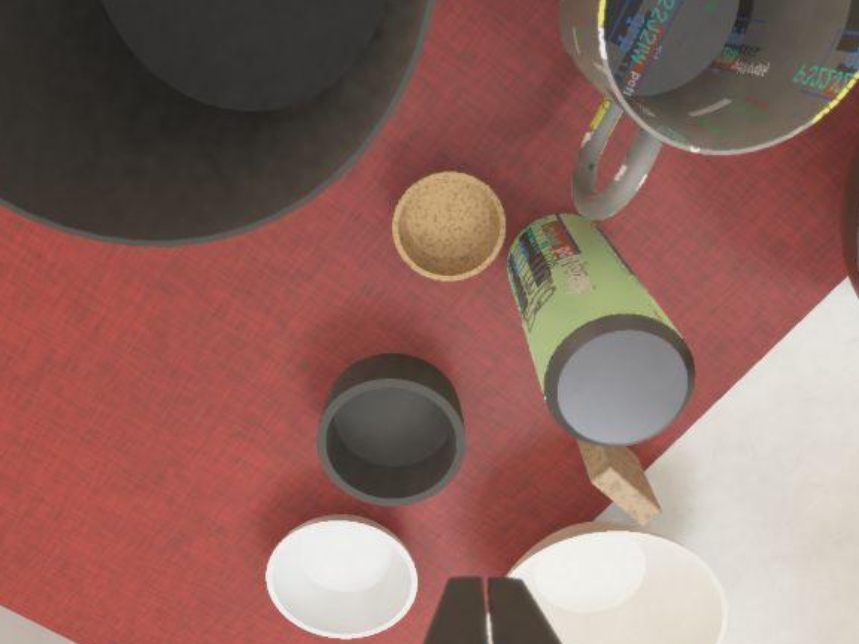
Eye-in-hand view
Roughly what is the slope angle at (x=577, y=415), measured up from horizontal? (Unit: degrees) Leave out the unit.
0

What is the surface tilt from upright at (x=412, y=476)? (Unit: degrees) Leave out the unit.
3

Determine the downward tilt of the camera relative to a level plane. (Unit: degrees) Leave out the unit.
66

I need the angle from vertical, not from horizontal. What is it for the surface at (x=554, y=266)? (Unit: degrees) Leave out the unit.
0

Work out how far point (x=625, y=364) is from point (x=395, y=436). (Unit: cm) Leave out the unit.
19.2

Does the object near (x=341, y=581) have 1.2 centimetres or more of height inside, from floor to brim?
yes

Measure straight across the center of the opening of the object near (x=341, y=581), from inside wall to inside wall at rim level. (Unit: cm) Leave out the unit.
8.2

